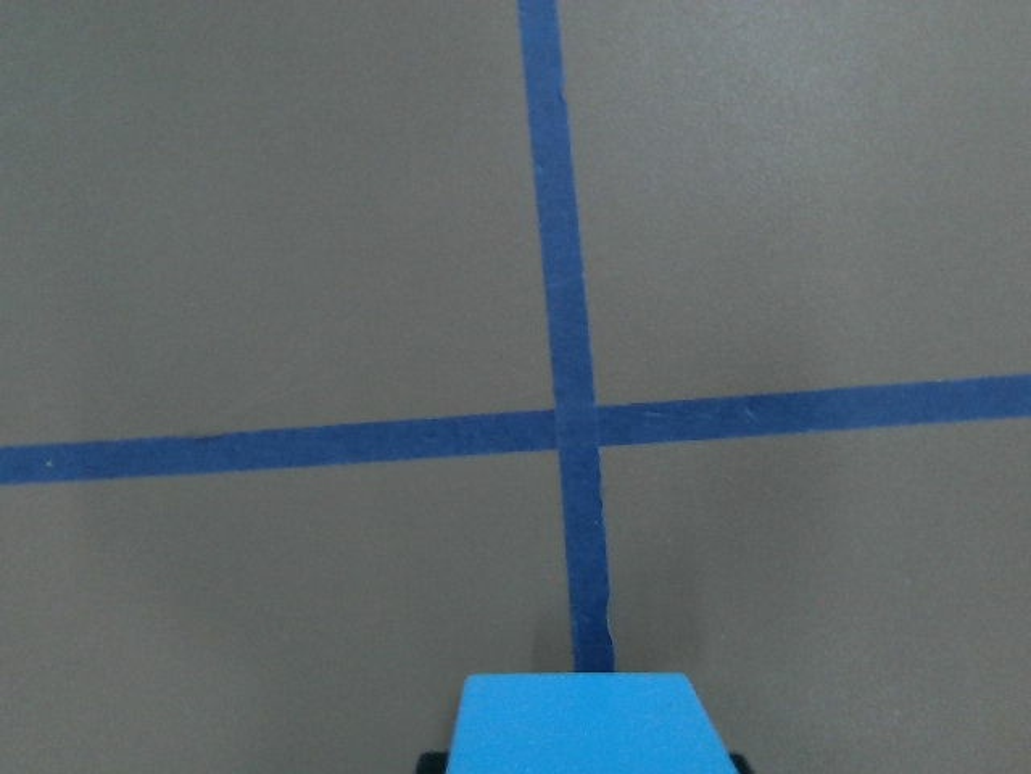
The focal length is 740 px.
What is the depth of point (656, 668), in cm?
17.9
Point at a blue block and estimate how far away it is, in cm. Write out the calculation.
Pixel: (614, 721)
Edges: (458, 723), (711, 723)
Size in the image = 711 − 458 = 253 px
Actual size ≈ 4.8 cm
Distance from the camera = focal length × actual size ÷ size in the image = 740 × 4.8 ÷ 253 = 14.0 cm
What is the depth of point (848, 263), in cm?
18.1
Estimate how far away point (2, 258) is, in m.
0.20
